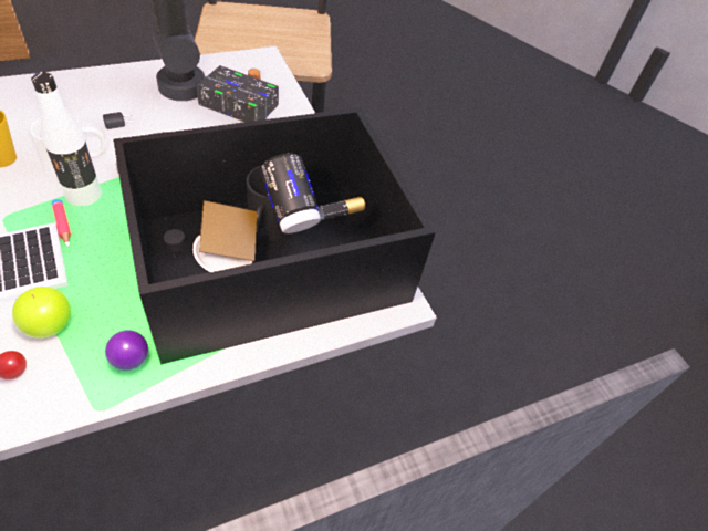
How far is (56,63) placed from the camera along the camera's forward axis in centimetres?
239.7

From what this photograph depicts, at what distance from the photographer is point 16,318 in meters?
0.762

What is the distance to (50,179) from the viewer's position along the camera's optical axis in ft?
3.293

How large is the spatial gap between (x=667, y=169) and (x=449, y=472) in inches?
95.39

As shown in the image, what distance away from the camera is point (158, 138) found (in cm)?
85.2

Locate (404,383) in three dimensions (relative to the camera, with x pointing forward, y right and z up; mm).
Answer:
(1615, 145, -340)

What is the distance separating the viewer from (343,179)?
41.84 inches

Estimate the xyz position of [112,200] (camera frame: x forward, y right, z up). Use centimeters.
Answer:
(98.8, -42.6, 11.4)

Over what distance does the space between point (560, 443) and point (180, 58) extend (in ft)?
3.259

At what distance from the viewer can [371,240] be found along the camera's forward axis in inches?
30.17

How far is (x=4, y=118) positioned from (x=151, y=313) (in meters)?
0.533

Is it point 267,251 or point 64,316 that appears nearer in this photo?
point 64,316

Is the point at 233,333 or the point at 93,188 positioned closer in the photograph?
the point at 233,333

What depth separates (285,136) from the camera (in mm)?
935

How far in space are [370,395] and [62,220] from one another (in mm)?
948

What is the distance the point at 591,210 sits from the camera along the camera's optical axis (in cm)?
218.4

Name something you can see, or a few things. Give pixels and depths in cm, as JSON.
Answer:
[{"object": "cap", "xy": [175, 240], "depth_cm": 91.6}, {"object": "box", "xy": [237, 94], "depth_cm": 114.5}, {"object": "ball", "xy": [12, 364], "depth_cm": 73.8}, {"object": "battery", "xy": [341, 208], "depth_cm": 85.1}]

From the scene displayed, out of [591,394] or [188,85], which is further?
[188,85]
